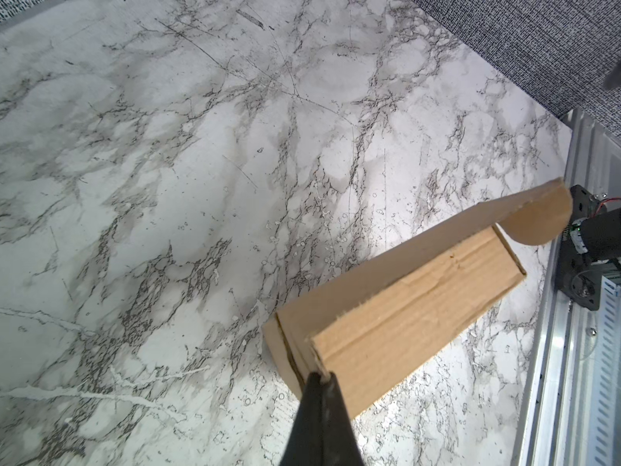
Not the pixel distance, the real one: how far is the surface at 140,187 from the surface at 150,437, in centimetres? roughly 20.6 cm
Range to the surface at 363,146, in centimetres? Somewhere near 35.2 cm.
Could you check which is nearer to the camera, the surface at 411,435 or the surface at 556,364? The nearer one is the surface at 411,435.
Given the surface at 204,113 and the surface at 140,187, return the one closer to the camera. The surface at 140,187 sits closer.
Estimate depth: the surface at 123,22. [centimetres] The surface at 123,22 sits about 31.8 cm away.
